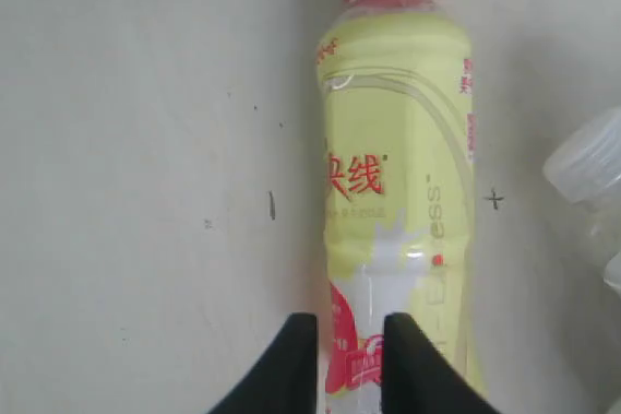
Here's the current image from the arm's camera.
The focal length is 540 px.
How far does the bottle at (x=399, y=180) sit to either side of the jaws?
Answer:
right by 0.8 in
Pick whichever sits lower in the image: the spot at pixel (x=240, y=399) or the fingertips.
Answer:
the spot at pixel (x=240, y=399)
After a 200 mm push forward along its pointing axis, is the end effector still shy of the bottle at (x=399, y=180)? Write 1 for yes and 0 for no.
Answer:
0
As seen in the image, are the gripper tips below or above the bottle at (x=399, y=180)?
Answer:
below
